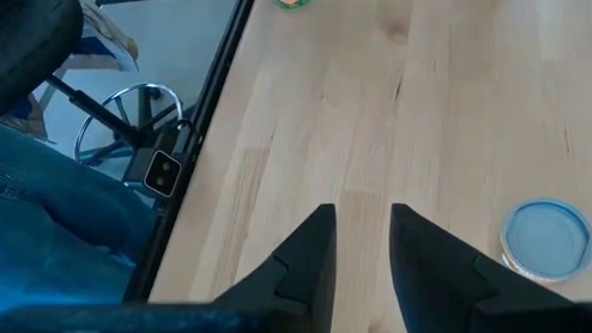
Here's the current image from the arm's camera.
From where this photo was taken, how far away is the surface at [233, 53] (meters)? 0.555
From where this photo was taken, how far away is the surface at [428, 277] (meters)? 0.078
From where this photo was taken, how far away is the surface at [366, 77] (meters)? 0.449
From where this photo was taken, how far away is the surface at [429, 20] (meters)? 0.453
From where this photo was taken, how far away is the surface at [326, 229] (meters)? 0.084
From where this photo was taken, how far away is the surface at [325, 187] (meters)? 0.407
